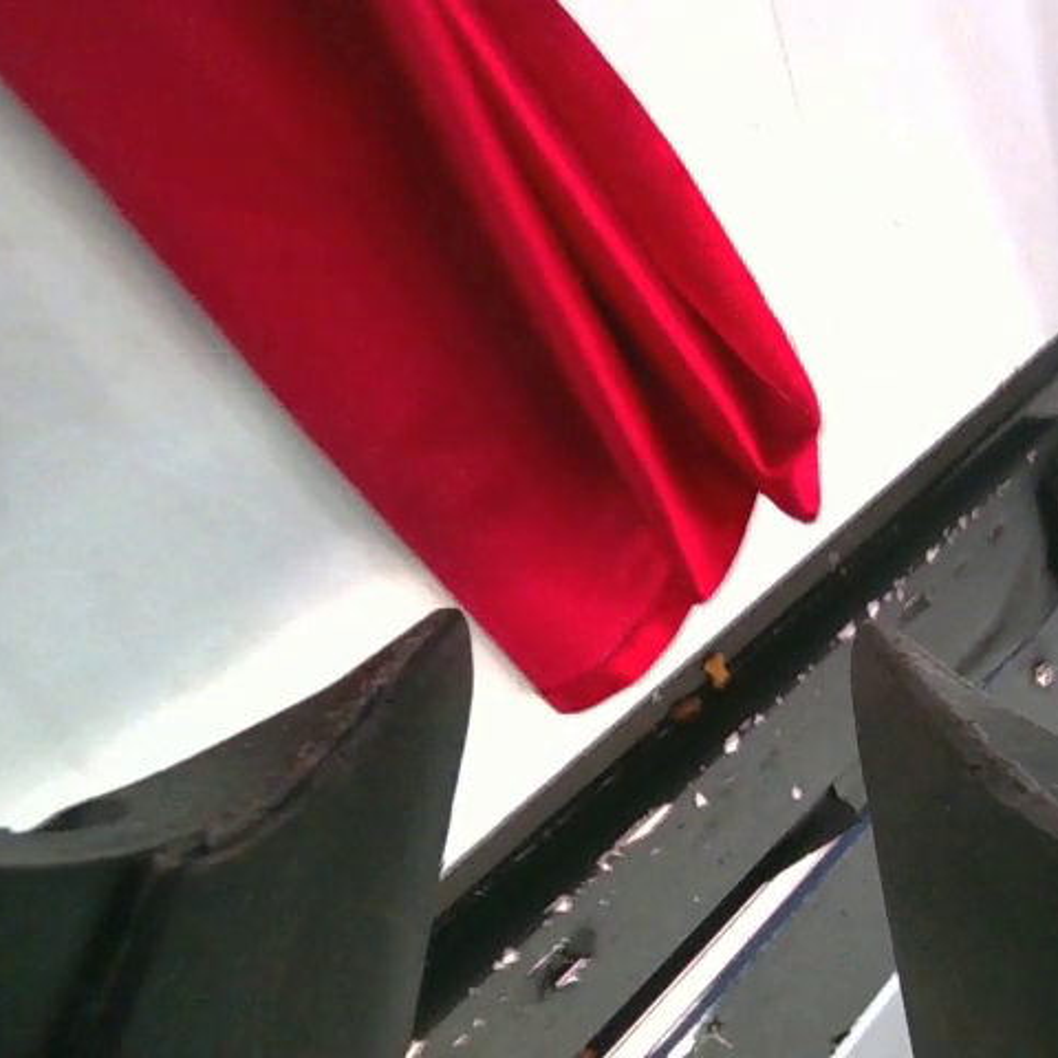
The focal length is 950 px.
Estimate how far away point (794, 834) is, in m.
0.28
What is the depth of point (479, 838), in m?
0.22
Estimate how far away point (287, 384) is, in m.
0.17
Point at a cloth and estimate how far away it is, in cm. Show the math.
Location: (384, 166)
Edges: (252, 367), (603, 62)
Size in pixels = √((603 − 252)² + (367 − 62)²) = 465 px
Actual size ≈ 8.6 cm
Distance = focal length × actual size ÷ size in pixels = 950 × 8.6 ÷ 465 = 17.6 cm
